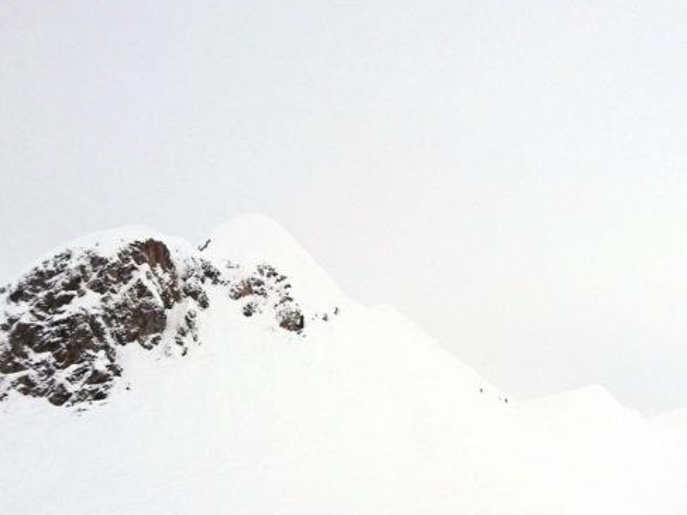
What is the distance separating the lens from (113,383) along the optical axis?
21.3 metres

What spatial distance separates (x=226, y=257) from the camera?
94.9 feet

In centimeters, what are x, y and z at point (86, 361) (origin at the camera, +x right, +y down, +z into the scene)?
(-838, 370, 2157)

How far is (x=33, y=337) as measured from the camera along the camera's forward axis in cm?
2196

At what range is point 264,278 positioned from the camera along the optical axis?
2829 centimetres

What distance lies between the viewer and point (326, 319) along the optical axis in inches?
1105

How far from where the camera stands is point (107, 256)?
2387 centimetres

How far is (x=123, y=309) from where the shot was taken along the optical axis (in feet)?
75.5

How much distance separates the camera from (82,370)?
70.1ft

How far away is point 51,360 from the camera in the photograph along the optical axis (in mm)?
21444
